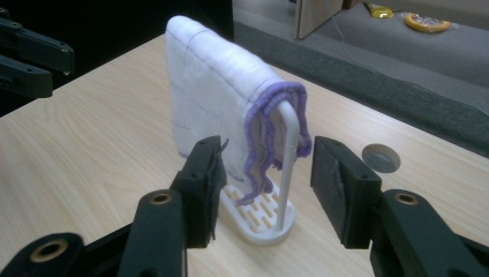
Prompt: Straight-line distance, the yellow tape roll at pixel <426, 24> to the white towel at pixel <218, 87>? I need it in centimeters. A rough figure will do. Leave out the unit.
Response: 209

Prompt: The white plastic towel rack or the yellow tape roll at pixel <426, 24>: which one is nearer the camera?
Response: white plastic towel rack

